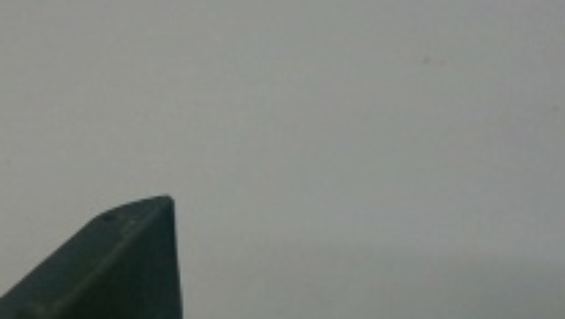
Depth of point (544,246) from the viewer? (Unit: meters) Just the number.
0.164
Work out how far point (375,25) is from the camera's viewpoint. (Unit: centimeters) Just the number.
24.6
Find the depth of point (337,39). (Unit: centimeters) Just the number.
24.6
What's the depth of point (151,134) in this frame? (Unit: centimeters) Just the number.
23.3
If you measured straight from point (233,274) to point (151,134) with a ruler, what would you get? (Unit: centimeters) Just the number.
7.5
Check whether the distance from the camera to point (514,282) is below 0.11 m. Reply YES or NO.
NO
